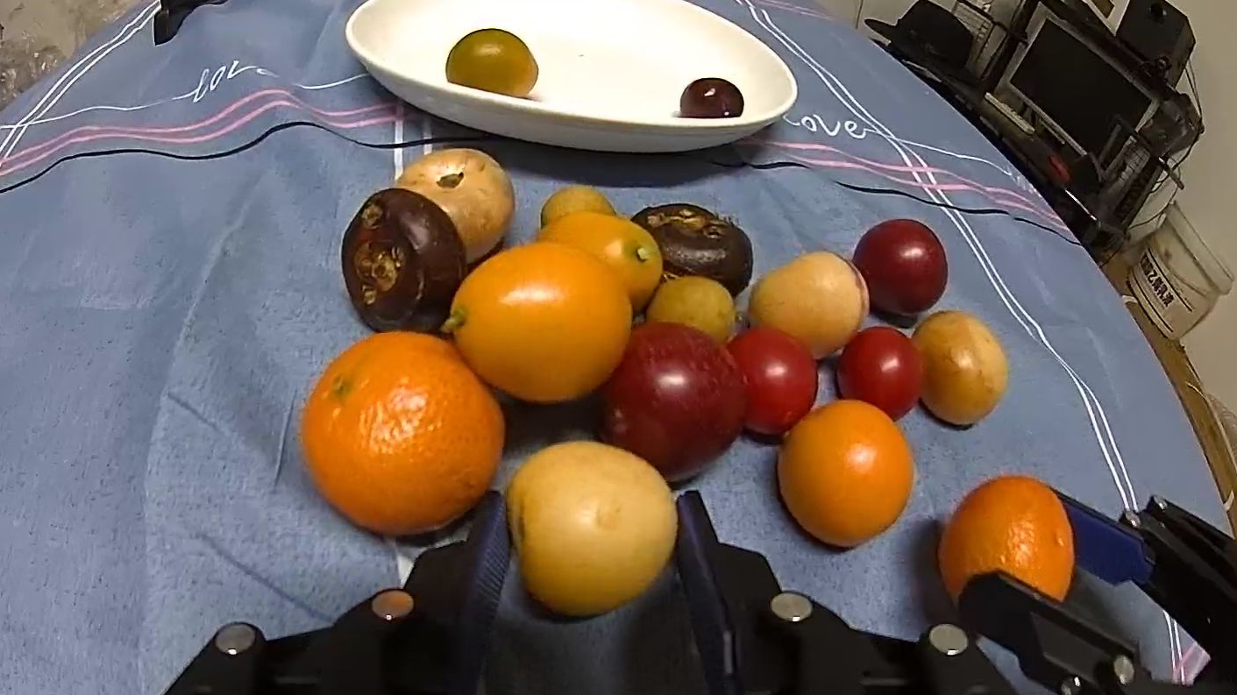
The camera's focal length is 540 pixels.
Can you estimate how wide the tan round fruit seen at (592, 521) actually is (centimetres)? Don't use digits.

three centimetres

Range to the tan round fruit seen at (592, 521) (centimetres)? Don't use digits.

ten centimetres

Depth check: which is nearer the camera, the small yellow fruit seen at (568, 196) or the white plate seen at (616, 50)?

the small yellow fruit

